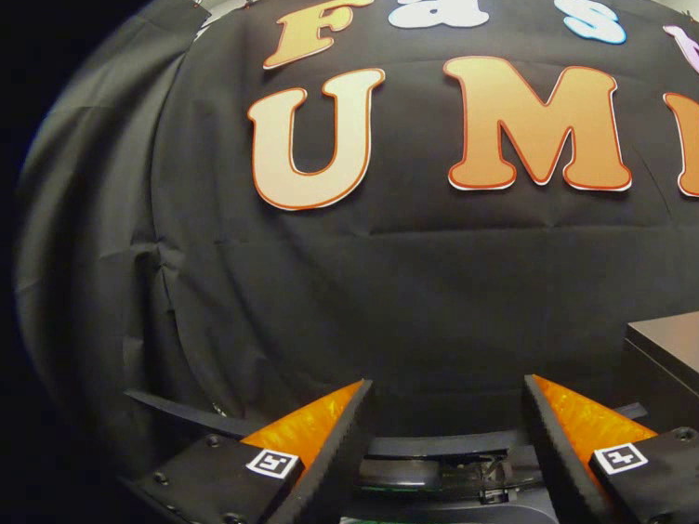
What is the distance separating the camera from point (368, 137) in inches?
21.32

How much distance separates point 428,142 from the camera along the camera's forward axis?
50.3cm

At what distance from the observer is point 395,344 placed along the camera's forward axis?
23.41 inches

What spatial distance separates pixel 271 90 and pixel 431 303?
2.238ft

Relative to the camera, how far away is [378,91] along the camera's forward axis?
528 mm

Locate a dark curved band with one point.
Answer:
[442,446]

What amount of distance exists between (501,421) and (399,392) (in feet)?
0.82

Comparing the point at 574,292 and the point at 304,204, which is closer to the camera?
the point at 574,292

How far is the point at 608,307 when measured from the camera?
16.76 inches

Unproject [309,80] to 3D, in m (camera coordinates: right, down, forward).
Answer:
(-0.133, -0.470, 0.588)

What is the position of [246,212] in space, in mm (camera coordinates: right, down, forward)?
(-249, -129, 685)

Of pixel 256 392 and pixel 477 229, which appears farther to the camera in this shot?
pixel 256 392

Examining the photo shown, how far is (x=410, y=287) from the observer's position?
560 mm

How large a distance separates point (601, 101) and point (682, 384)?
618mm

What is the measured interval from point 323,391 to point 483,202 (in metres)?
0.62

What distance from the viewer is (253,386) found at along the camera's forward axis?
780 mm

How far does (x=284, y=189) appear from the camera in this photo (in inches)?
24.61

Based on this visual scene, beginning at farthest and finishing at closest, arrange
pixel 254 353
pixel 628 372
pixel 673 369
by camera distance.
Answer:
1. pixel 254 353
2. pixel 628 372
3. pixel 673 369
